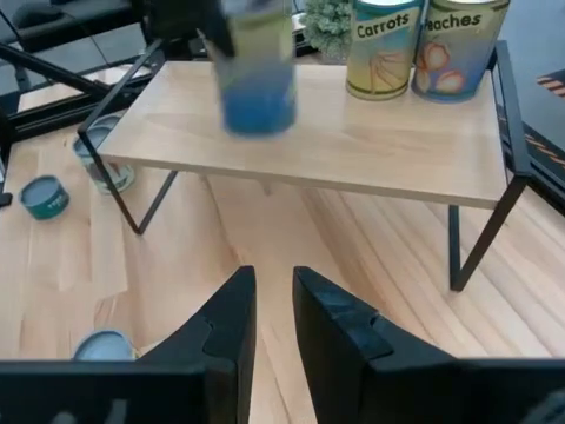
Need to know: does aligning with the can @ (463, 21) require a leftward move of the jaws? Return a boolean.
=> false
Say whether I should move up or down, in my camera's view, to point at the can @ (463, 21).
=> up
How far must I push the gripper forward so the fingertips line up with the can @ (463, 21)?
=> 0.267m
